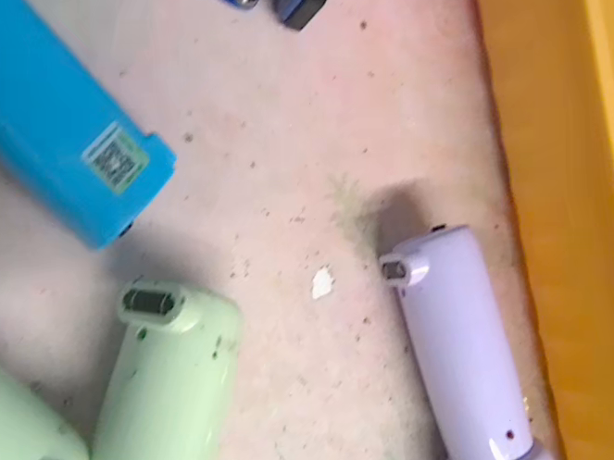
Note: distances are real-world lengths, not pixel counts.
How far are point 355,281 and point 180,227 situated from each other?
7.5cm

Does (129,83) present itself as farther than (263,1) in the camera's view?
No

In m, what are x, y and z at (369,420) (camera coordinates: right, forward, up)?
(0.025, 0.252, -0.072)

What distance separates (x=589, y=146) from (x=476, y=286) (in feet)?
0.21

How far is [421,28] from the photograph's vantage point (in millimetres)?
280

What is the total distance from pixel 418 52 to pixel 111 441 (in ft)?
0.64

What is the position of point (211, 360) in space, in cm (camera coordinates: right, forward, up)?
(-2.8, 18.5, -3.6)

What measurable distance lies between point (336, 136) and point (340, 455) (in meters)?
0.12

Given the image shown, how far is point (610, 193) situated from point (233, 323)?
0.14 meters

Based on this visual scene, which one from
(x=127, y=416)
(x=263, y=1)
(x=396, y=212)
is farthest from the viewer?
(x=396, y=212)

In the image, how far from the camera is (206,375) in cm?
18.4

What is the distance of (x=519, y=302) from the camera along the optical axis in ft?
0.97

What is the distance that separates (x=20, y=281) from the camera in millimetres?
194

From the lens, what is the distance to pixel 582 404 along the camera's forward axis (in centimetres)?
27.1

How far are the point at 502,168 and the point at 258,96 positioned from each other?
0.13 m

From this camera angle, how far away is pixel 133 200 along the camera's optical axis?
0.608 feet

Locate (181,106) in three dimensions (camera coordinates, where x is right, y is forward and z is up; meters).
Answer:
(-0.045, 0.223, 0.041)

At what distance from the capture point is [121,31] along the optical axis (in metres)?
0.21

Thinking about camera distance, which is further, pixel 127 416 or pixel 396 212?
pixel 396 212

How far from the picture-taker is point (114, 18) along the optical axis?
0.21m

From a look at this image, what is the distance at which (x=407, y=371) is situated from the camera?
26.3 centimetres

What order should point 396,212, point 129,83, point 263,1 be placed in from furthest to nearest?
point 396,212 > point 263,1 > point 129,83
